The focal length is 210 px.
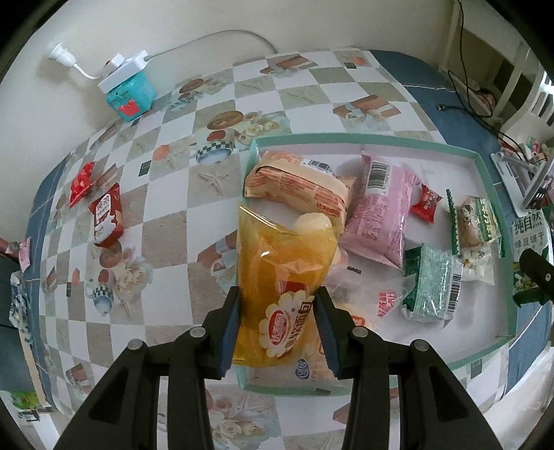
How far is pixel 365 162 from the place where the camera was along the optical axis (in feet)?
0.58

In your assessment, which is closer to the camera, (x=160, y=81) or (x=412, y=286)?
(x=412, y=286)

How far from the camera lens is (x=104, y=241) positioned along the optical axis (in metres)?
0.21

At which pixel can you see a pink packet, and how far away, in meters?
[381, 214], 0.148 meters

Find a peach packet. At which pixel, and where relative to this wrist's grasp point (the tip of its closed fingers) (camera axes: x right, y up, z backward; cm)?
(294, 180), offset (1.4, 8.0, -3.2)

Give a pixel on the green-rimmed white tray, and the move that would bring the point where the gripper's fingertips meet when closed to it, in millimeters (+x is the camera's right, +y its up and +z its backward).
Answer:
(363,139), offset (92, 137, -61)

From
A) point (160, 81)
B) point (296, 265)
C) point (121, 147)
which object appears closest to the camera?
point (296, 265)

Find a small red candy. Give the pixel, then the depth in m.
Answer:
(426, 203), 0.170 m

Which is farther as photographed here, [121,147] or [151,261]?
[121,147]

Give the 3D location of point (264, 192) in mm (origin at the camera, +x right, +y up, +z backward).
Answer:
(-10, 40, -182)

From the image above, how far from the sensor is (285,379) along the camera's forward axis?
150mm

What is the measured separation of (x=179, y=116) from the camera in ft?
0.92

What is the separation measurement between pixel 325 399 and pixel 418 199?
0.21m

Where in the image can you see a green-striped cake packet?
(473, 222)

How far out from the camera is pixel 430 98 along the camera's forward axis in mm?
235

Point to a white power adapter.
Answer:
(123,72)

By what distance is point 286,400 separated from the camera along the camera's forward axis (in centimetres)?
14.6

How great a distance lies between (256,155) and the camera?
8.07 inches

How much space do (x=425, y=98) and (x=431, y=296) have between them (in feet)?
1.08

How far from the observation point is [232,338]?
0.282 feet

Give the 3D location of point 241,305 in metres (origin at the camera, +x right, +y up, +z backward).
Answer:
(-0.018, -0.035, -0.106)

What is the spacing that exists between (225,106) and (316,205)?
0.23m

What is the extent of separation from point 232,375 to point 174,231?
0.518ft
